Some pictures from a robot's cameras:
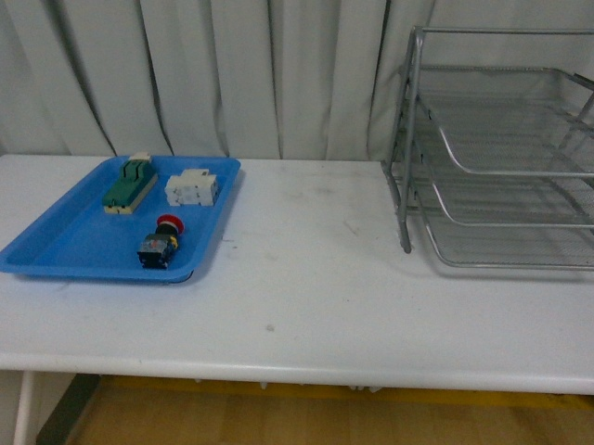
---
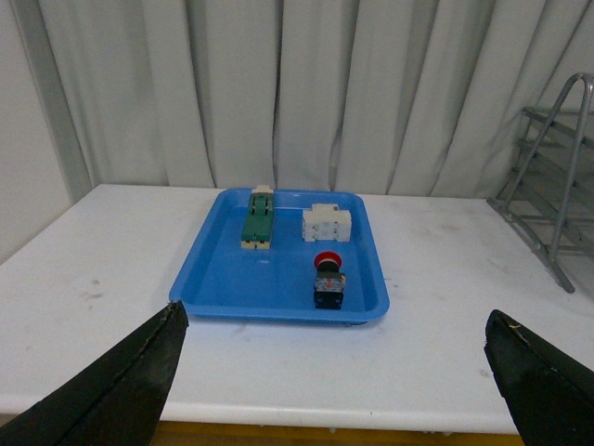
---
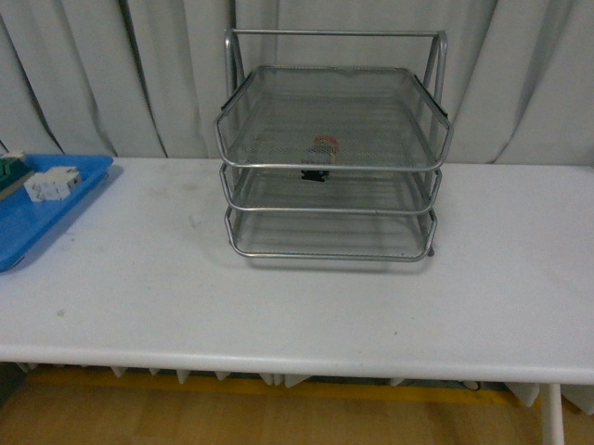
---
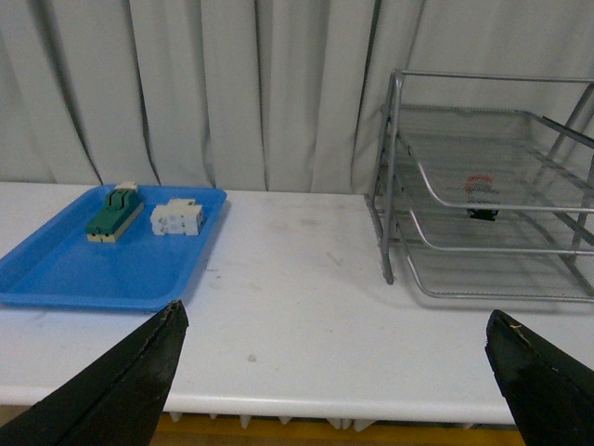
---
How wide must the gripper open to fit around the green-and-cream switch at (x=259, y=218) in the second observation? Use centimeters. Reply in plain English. I'd put it at 4.4 centimetres.
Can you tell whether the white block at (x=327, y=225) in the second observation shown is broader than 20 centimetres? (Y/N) N
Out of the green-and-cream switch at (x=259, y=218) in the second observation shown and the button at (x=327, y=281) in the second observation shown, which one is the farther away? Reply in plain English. Farther: the green-and-cream switch
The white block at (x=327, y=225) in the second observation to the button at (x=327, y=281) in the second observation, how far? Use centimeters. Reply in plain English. Best guess: 14.5 centimetres.
